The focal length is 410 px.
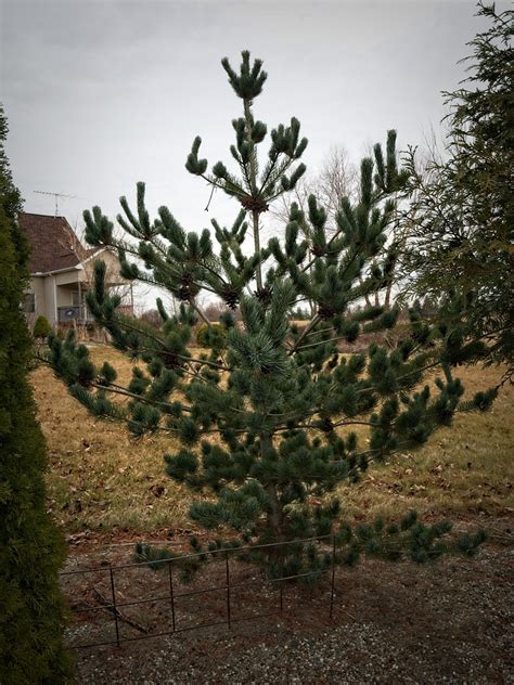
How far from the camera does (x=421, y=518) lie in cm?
600

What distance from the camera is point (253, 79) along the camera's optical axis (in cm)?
377

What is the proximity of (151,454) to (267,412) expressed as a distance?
5.87 metres

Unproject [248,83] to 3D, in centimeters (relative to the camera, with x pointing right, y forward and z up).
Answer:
(-7, 376, 236)

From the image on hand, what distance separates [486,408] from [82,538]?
205 inches

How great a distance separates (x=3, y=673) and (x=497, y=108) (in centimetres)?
552

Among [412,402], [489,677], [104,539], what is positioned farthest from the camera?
[104,539]

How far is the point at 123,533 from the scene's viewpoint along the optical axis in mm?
5711

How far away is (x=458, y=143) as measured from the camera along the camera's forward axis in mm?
3621

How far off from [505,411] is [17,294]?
11496 mm

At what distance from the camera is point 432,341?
397 cm

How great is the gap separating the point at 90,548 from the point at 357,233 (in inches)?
195

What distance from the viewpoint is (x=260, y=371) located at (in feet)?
7.29

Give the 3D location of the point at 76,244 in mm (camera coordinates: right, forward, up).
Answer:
(-8358, 19094, 4543)

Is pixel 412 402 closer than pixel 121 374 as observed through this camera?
Yes

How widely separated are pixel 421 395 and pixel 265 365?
2.24m

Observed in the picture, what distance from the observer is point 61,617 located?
2.40 m

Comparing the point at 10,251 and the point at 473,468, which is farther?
the point at 473,468

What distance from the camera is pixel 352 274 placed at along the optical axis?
3221mm

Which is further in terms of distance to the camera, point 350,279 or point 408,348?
point 408,348

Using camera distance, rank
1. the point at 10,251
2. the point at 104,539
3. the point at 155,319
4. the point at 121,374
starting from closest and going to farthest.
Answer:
the point at 10,251, the point at 104,539, the point at 121,374, the point at 155,319

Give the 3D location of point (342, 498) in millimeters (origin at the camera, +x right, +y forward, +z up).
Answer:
(1370, 6637, -2504)

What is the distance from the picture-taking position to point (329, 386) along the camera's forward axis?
11.5 feet
